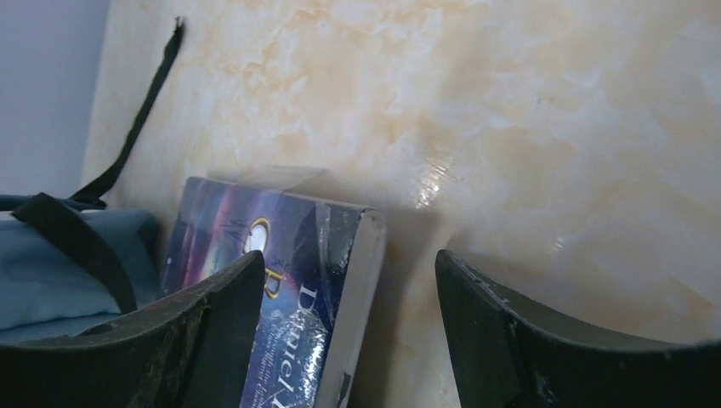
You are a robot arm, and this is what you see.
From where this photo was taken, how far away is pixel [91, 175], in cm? about 63.7 centimetres
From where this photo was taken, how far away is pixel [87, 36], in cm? about 64.3 centimetres
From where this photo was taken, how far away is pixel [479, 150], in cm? about 14.4 centimetres
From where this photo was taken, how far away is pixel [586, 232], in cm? about 11.7 centimetres
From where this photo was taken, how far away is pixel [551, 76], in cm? about 12.6 centimetres
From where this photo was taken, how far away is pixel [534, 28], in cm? about 13.1 centimetres
